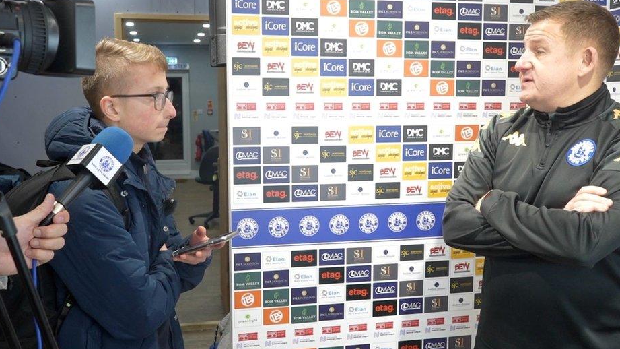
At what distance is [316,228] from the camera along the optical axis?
95.1 inches

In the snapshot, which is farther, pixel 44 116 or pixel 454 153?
pixel 44 116

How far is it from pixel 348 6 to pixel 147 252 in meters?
1.45

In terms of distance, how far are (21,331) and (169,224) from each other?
1.67 feet

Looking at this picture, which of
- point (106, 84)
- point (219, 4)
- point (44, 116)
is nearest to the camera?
point (106, 84)

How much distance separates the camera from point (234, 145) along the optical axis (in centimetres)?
230

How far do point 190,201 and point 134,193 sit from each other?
7740 mm

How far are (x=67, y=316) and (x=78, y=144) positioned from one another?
414mm

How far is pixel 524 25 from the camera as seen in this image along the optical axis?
99.3 inches

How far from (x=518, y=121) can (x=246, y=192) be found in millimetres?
1150

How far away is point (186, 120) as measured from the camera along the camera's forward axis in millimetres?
12644

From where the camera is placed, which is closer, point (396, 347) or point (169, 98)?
point (169, 98)

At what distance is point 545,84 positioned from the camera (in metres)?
1.61

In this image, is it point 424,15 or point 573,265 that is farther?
point 424,15

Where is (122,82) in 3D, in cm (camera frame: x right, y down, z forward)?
(-52, -26, 148)

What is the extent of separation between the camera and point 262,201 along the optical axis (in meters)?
2.35

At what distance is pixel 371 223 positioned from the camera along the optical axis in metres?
2.46

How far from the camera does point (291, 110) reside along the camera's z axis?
92.4 inches

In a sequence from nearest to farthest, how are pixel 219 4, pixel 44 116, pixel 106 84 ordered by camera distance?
pixel 106 84 < pixel 219 4 < pixel 44 116

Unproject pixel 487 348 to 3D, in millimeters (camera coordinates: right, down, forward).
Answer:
(570, 558, 1715)

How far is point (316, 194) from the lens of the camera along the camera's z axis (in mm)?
2403

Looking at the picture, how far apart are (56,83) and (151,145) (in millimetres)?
7449

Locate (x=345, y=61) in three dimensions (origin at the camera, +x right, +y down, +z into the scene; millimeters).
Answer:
(158, -500, 2363)
